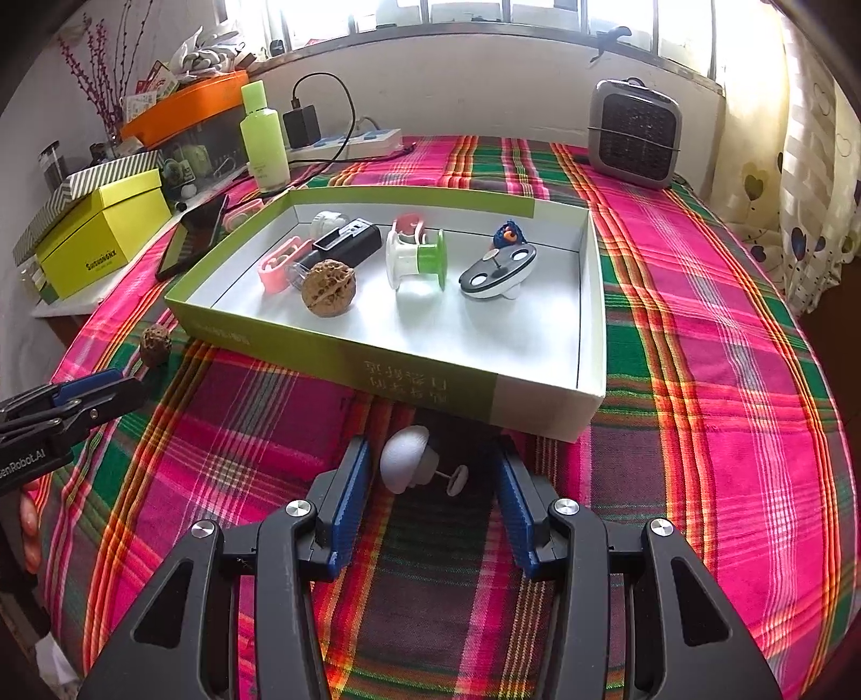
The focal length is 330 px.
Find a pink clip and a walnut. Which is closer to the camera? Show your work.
Pink clip: at (273, 268), depth ≈ 20.2 cm
Walnut: at (330, 282), depth ≈ 16.5 cm
Depths: 16.5 < 20.2
Answer: walnut
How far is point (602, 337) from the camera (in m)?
0.113
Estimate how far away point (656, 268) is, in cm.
19.7
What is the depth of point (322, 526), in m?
0.073
